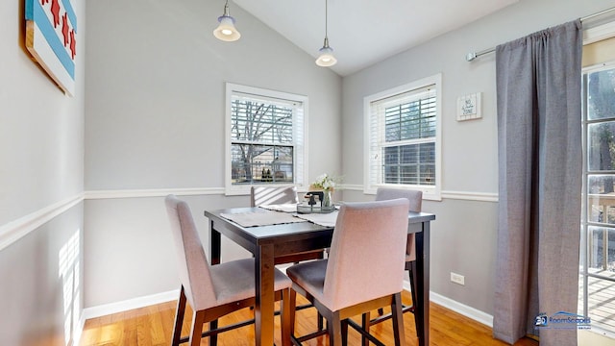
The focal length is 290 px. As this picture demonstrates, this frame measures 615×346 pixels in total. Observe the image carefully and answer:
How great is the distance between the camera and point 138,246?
2576mm

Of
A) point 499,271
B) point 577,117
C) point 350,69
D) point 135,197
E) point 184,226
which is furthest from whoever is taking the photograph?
point 350,69

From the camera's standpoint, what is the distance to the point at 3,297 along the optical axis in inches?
32.8

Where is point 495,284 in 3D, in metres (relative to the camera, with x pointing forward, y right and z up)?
(2.21, 1.42, -0.84)

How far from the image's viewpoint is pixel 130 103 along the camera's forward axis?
2514 millimetres

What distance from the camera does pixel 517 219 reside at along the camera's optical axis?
203 centimetres

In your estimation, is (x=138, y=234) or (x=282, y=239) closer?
(x=282, y=239)

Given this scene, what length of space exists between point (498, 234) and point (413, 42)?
6.16ft

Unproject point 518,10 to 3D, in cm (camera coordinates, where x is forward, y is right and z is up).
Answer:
(213, 154, 119)

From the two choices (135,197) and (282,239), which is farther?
(135,197)

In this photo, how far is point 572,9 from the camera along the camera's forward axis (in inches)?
73.9

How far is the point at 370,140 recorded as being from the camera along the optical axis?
344cm

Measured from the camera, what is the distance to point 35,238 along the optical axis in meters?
1.12

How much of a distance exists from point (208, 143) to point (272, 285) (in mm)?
1892

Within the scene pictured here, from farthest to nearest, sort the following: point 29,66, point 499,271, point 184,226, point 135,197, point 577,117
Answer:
point 135,197 > point 499,271 > point 577,117 > point 184,226 > point 29,66

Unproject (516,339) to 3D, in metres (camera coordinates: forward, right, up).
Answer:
(2.04, 1.46, -1.17)

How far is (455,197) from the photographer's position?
2.54m

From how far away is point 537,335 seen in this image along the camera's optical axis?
2.05 m

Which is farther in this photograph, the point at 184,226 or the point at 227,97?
the point at 227,97

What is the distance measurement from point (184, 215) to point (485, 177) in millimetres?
2219

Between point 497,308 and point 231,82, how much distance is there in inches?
119

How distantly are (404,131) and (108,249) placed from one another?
299 centimetres

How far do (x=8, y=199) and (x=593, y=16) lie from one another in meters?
2.94
